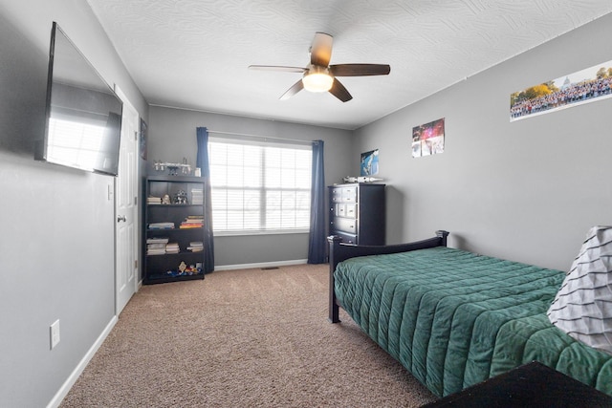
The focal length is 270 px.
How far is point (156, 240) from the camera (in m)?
3.64
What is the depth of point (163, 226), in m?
3.63
